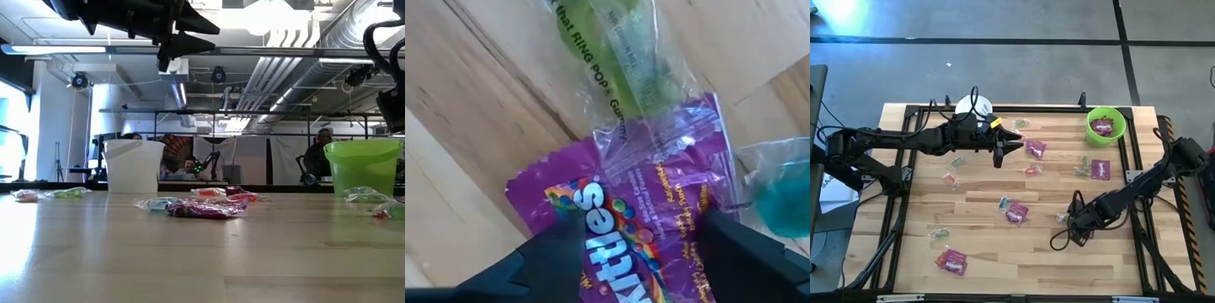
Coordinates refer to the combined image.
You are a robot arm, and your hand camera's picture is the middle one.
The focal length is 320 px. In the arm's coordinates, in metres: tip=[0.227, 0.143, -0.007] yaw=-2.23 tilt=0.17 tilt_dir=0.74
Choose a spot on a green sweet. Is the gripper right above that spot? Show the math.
Green sweet: pixel (619, 41)
Spot straight below the gripper: (646, 221)
Error right in the image ≈ -0.009 m
Error up in the image ≈ 0.057 m
Image right, in the arm's axes = (cos(yaw), sin(yaw)) = (cos(-2.23), sin(-2.23)) = (-0.612, -0.790)
Image up, in the arm's axes = (-sin(yaw), cos(yaw)) = (0.790, -0.612)
Move = error right · image right + error up · image up = -0.009 · (-0.612, -0.790) + 0.057 · (0.790, -0.612) = (0.051, -0.028) m
Goal = tip + move = (0.227, 0.143) + (0.051, -0.028) = (0.278, 0.115) m
Distance to move = √(0.051² + (-0.028)²) = 0.058 m
Lined up (within 0.02 m)? 0.058 ≥ 0.02, so no
